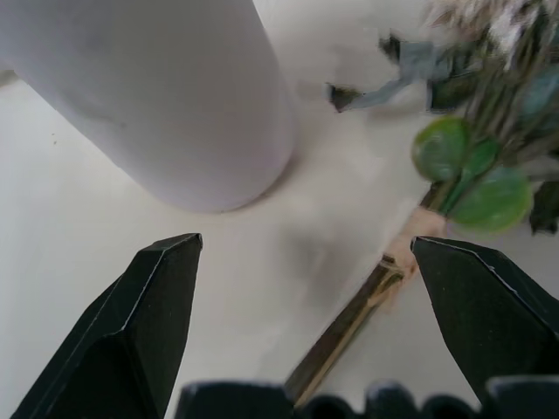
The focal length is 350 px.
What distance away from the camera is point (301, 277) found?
0.159 m

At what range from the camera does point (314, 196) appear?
0.171 m

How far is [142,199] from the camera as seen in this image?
182 millimetres

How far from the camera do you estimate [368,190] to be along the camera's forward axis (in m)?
0.168

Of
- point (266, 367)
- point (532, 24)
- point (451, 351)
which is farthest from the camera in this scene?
point (266, 367)

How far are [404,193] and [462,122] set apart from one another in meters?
0.046

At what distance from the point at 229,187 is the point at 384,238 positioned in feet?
0.247

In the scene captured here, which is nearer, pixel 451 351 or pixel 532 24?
pixel 451 351

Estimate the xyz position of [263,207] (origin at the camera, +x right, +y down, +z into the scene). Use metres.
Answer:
(-0.006, -0.001, 0.173)

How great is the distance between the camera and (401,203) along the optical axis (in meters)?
0.164

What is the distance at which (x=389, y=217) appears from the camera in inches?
6.40

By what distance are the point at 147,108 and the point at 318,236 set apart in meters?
0.096

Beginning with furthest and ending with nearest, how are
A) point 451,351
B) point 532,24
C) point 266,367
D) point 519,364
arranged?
1. point 266,367
2. point 532,24
3. point 451,351
4. point 519,364

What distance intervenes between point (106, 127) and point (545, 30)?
145 millimetres

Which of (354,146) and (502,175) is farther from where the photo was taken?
(354,146)

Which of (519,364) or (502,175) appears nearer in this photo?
(519,364)

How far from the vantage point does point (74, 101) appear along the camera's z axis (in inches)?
3.80

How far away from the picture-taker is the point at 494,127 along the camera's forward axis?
12.0 cm

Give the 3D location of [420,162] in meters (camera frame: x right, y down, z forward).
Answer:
(0.058, -0.019, 0.137)

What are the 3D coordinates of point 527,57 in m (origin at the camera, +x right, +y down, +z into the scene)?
(0.084, -0.050, 0.113)

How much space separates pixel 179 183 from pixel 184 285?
63mm

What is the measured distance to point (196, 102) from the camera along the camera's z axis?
10.8 centimetres
